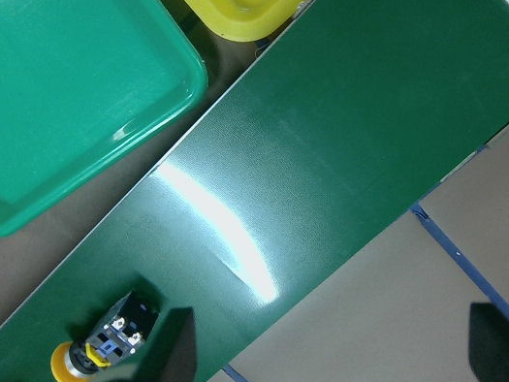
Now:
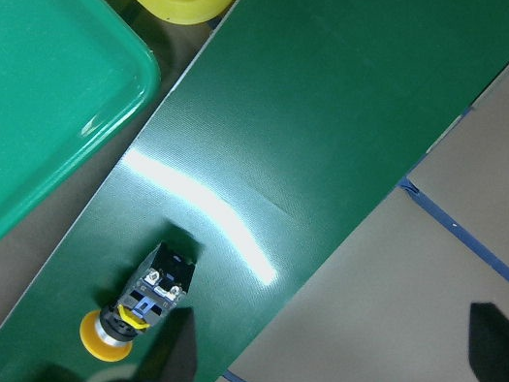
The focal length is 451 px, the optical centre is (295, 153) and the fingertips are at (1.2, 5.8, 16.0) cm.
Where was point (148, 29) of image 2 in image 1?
[203, 40]
